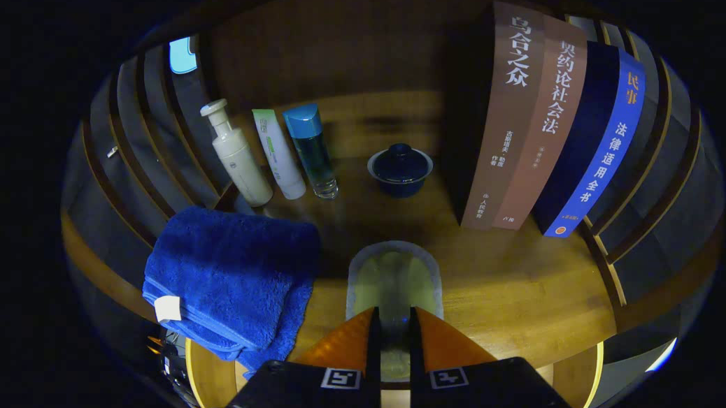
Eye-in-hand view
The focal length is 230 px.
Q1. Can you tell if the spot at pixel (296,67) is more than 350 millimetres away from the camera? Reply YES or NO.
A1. NO

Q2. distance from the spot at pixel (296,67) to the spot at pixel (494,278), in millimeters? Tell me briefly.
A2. Close to 377 millimetres.

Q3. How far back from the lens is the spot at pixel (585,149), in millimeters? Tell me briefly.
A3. 122 millimetres from the camera.

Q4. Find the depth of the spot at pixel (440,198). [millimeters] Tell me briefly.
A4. The depth is 274 millimetres.

